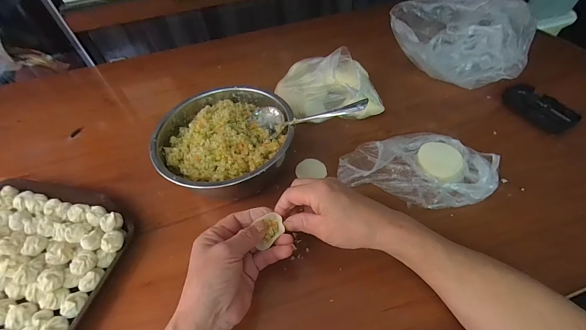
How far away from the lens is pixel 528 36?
1.552 feet

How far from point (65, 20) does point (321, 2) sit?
64.8 centimetres

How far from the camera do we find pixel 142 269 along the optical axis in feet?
1.149

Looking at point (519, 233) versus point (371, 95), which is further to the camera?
point (371, 95)

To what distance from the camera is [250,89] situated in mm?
443

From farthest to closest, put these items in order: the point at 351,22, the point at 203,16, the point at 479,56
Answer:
the point at 203,16, the point at 351,22, the point at 479,56

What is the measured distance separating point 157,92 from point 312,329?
0.816 metres

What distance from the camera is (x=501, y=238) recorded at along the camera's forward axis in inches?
14.24

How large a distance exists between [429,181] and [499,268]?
141 millimetres

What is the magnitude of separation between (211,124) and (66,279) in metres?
0.249

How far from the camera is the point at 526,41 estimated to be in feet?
1.566

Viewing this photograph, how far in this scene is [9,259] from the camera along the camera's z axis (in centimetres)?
33.7

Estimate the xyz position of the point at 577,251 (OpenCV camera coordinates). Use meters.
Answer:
(0.363, 0.111, 0.352)

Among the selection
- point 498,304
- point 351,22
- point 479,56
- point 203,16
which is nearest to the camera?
point 498,304

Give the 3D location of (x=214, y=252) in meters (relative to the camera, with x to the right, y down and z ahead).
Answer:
(-0.075, 0.084, 0.274)

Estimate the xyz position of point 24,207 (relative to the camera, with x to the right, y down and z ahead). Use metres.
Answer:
(-0.359, 0.056, 0.389)

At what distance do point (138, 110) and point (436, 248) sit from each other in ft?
2.948

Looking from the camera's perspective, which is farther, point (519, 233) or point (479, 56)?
point (479, 56)

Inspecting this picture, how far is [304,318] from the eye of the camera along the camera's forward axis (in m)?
0.315

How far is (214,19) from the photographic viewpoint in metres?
0.783

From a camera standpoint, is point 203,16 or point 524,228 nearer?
point 524,228

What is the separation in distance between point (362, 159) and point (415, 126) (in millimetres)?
143

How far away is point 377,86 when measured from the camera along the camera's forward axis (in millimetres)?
543
